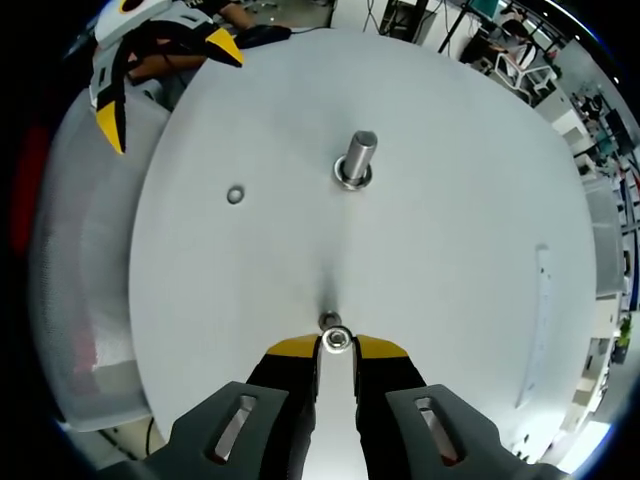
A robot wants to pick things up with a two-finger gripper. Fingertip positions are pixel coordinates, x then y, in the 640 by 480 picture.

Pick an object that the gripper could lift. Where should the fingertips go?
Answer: [[334, 151], [379, 169]]

